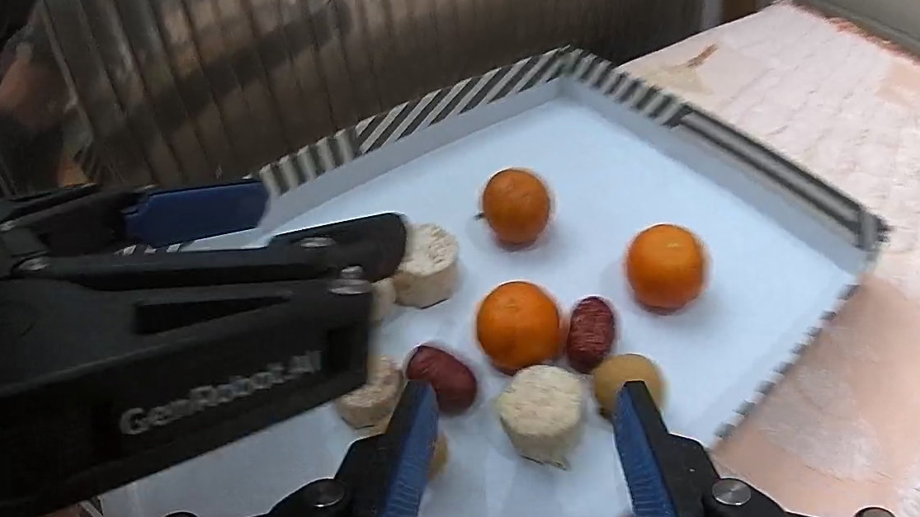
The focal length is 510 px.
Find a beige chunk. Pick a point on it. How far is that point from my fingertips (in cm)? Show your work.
Where the fingertips would meet: at (520, 407), depth ≈ 12.9 cm
Beige chunk: at (540, 412), depth ≈ 15.5 cm
Ahead = object depth − fingertip depth = 15.5 − 12.9 = 2.6 cm
Right of the fingertips ≈ 0.7 cm
Down from the fingertips ≈ 0.9 cm
Total distance = √(ahead² + right² + down²) = √(2.6² + 0.7² + 0.9²) = 2.8 cm
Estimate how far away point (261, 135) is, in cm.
34.6
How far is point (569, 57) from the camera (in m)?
0.304
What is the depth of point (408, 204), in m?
0.259
